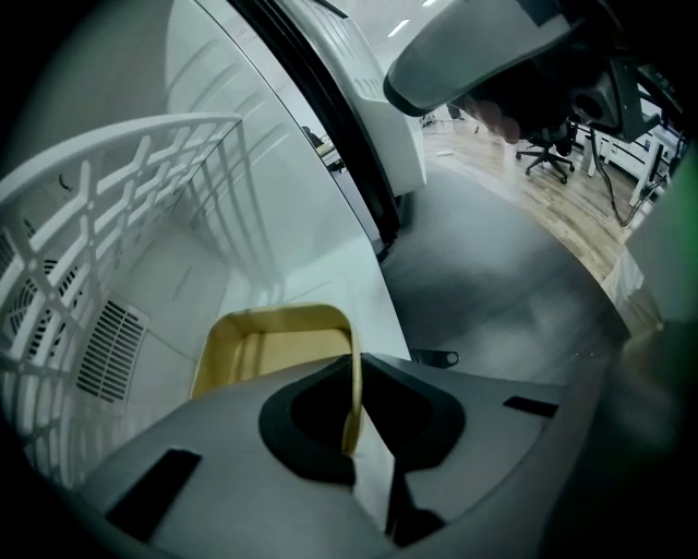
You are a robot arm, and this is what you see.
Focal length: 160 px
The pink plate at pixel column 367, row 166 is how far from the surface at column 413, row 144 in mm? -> not in the image
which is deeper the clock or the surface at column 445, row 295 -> no clock visible
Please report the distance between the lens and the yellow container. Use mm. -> 155
